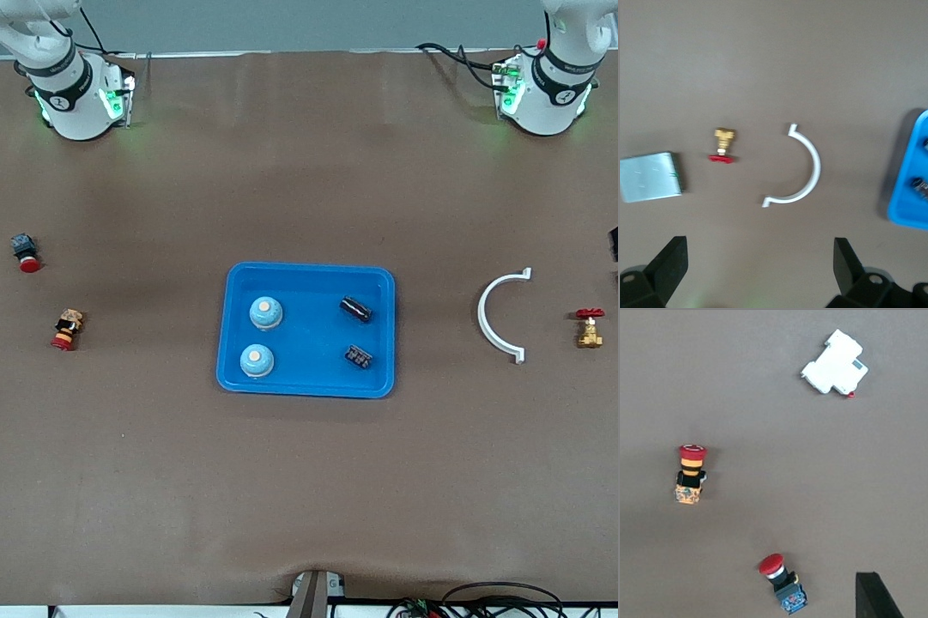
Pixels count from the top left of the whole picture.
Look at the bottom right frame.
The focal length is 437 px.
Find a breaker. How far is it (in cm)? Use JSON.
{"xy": [834, 365], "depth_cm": 57.0}
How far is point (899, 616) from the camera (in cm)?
11.9
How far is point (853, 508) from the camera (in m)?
0.618
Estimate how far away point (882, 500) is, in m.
0.617
